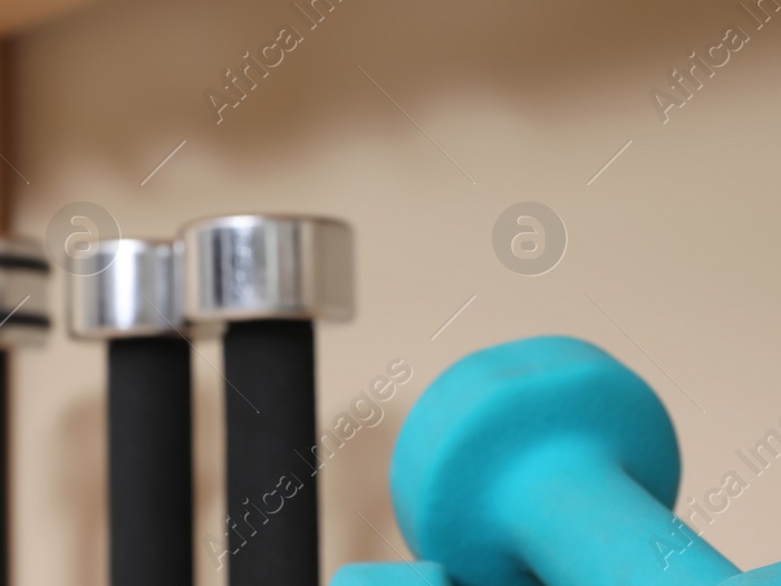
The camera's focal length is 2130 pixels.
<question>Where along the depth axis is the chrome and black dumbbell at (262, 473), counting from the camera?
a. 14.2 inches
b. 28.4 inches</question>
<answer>b. 28.4 inches</answer>
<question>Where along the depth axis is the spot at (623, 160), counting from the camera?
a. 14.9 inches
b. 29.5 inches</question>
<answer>b. 29.5 inches</answer>
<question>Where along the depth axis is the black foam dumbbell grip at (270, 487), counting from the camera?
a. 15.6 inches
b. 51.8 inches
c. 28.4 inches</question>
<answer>c. 28.4 inches</answer>
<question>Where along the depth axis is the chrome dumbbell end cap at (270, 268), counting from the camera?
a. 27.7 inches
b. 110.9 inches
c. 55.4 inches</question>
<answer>a. 27.7 inches</answer>
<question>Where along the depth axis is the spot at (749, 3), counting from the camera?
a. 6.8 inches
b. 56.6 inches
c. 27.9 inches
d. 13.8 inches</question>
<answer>c. 27.9 inches</answer>
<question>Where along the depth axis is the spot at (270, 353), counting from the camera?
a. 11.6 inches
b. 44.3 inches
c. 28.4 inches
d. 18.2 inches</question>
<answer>c. 28.4 inches</answer>
